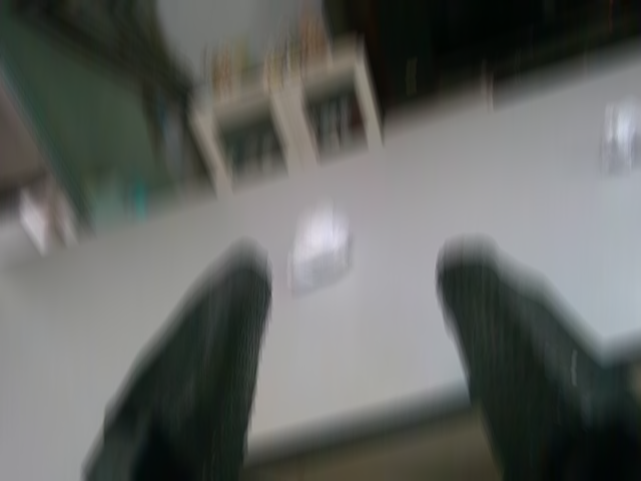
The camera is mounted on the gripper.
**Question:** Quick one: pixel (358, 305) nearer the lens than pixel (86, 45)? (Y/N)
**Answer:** Y

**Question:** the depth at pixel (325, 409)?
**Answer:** The distance from the camera to pixel (325, 409) is 23.6cm.

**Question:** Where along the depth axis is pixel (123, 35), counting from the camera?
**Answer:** The distance between the lens and pixel (123, 35) is 126.3cm.

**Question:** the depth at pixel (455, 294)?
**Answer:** The distance between the lens and pixel (455, 294) is 9.6cm.

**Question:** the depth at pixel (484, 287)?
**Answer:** As far as I can tell, pixel (484, 287) is 8.1cm from the camera.

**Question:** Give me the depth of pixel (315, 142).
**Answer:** Relative to the camera, pixel (315, 142) sits at a depth of 133.6cm.

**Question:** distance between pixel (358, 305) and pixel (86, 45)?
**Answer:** The distance separating pixel (358, 305) and pixel (86, 45) is roughly 136.4cm.

